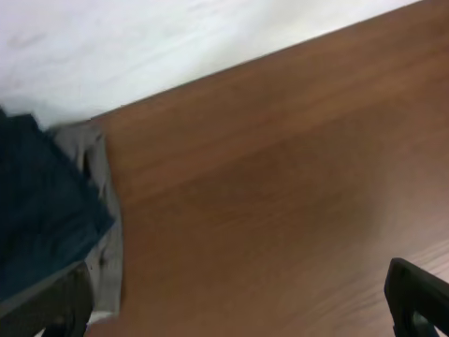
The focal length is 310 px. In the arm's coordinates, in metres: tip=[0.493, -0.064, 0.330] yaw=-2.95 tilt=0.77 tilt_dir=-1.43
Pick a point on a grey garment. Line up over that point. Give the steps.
Grey garment: pixel (79, 139)
Where the gripper would land: (227, 268)
Offset right in the image ≈ -0.208 m
Offset up in the image ≈ 0.164 m
Image right, in the arm's axes = (cos(yaw), sin(yaw)) = (cos(-2.95), sin(-2.95)) = (-0.982, -0.190)
Image up, in the arm's axes = (-sin(yaw), cos(yaw)) = (0.190, -0.982)
Move = offset right × image right + offset up × image up = -0.208 × (-0.982, -0.190) + 0.164 × (0.190, -0.982) = (0.235, -0.122) m
Goal = tip + move = (0.493, -0.064) + (0.235, -0.122) = (0.728, -0.186) m
Distance to move = √(0.235² + (-0.122)²) = 0.265 m
Lined up before the move (within 0.02 m)? 0.265 ≥ 0.02, so no
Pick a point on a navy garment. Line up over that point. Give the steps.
Navy garment: pixel (27, 220)
Where the gripper would land: (227, 268)
Offset right in the image ≈ -0.238 m
Offset up in the image ≈ 0.050 m
Image right, in the arm's axes = (cos(yaw), sin(yaw)) = (cos(-2.95), sin(-2.95)) = (-0.982, -0.190)
Image up, in the arm's axes = (-sin(yaw), cos(yaw)) = (0.190, -0.982)
Move = offset right × image right + offset up × image up = -0.238 × (-0.982, -0.190) + 0.050 × (0.190, -0.982) = (0.243, -0.004) m
Goal = tip + move = (0.493, -0.064) + (0.243, -0.004) = (0.736, -0.068) m
Distance to move = √(0.243² + (-0.004)²) = 0.243 m
Lined up before the move (within 0.02 m)? 0.243 ≥ 0.02, so no
